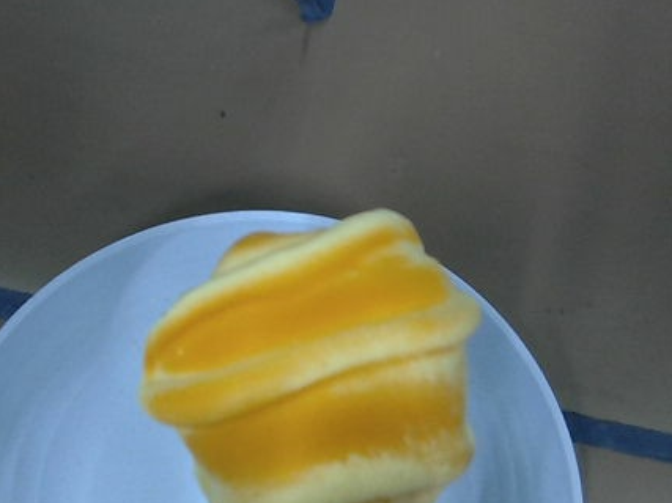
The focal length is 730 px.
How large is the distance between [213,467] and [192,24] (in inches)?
5.79

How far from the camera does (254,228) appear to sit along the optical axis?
0.208 metres

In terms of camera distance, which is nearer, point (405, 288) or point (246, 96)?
point (405, 288)

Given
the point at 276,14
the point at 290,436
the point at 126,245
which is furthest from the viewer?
the point at 276,14

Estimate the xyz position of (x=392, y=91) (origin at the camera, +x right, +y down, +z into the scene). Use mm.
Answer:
(17, -49, 229)

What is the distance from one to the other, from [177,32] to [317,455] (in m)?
0.150

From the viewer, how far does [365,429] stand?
0.403 feet

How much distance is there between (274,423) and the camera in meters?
0.122

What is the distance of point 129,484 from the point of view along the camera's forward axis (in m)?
0.213

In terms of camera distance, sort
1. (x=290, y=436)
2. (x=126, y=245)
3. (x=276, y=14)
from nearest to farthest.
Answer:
(x=290, y=436)
(x=126, y=245)
(x=276, y=14)

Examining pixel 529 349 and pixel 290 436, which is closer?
pixel 290 436

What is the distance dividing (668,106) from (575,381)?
0.092m

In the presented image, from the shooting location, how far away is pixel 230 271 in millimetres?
135

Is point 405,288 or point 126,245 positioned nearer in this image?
point 405,288

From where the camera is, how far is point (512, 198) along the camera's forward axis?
0.762 feet

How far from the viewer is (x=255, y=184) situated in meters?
0.223

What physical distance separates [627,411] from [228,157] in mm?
148

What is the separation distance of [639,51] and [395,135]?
0.270ft

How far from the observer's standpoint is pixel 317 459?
12.0cm

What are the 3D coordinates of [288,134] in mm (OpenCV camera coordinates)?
(-15, -36, 224)

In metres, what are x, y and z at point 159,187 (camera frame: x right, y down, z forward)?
(-0.054, -0.019, 0.219)

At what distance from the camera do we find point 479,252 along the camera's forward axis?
230 mm

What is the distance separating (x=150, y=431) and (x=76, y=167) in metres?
0.083
